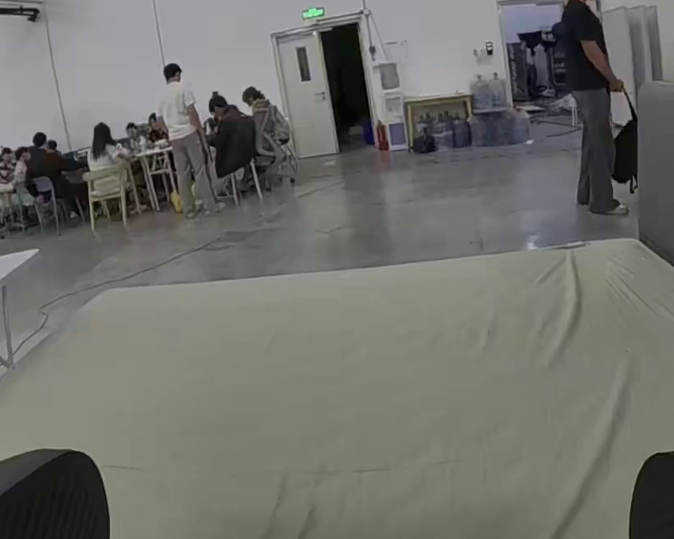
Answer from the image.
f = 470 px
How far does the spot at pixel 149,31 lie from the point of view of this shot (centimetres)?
I'd estimate 674.6cm.
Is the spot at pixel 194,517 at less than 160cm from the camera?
yep
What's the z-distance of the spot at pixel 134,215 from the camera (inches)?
Close to 220.6in.
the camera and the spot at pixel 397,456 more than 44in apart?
nope
